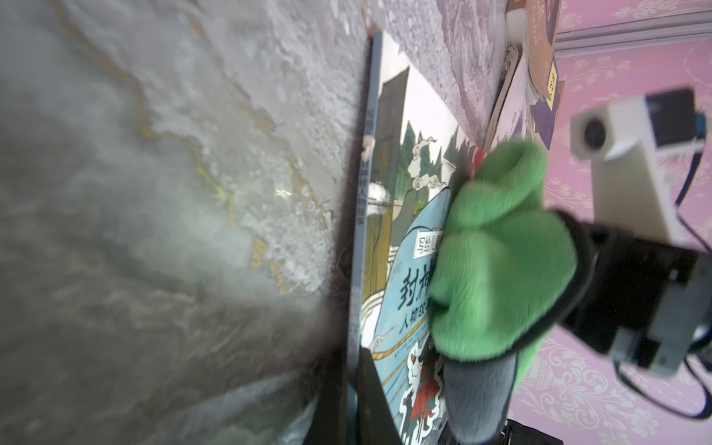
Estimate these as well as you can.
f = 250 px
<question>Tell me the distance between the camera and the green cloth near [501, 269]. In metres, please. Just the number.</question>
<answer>0.142</answer>
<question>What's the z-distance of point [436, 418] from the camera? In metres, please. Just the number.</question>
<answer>0.206</answer>
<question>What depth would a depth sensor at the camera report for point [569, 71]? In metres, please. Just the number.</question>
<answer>0.621</answer>
